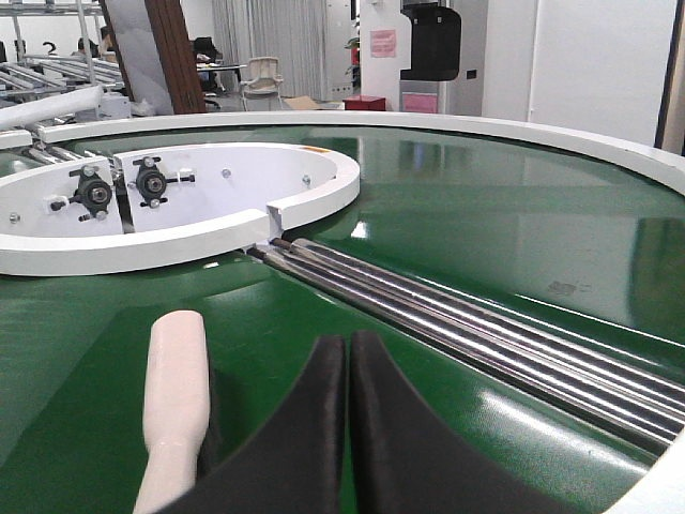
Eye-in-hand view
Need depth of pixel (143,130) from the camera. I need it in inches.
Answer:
62.5 inches
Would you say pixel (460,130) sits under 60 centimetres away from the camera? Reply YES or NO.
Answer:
NO
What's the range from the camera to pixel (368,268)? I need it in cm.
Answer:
61.5 centimetres
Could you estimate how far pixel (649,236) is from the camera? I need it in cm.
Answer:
66.6 centimetres
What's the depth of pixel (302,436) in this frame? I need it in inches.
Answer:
3.1 inches
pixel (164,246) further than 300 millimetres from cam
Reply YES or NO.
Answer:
YES
